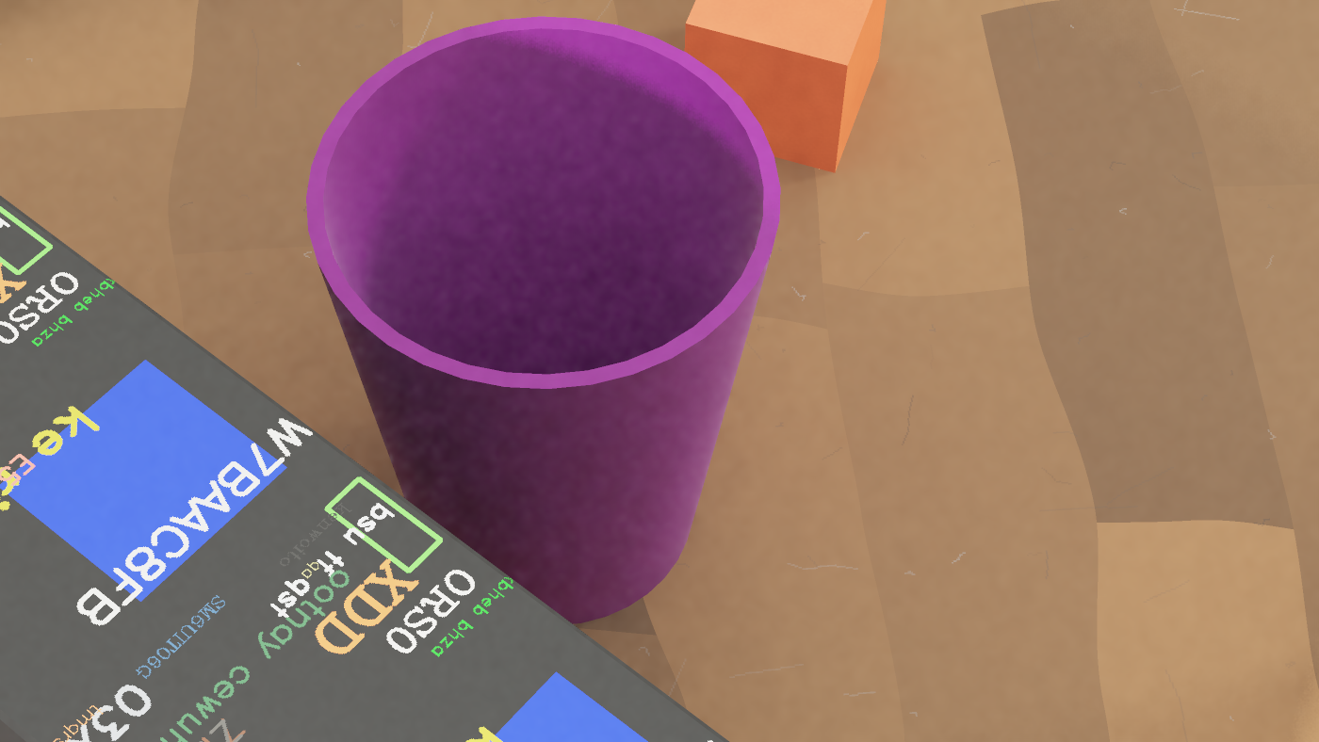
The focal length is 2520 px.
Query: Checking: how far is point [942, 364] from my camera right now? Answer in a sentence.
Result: Point [942, 364] appears at a camera distance of 56 cm.
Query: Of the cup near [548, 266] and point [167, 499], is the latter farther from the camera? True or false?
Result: False
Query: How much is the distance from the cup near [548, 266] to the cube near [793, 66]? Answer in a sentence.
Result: A straight line from the cup near [548, 266] to the cube near [793, 66] would be 8 cm long.
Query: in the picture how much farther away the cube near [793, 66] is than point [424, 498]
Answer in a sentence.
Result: In this image, the cube near [793, 66] is behind point [424, 498] by roughly 8 cm.
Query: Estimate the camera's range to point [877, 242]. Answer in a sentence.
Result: The camera sees point [877, 242] at a depth of 58 cm.
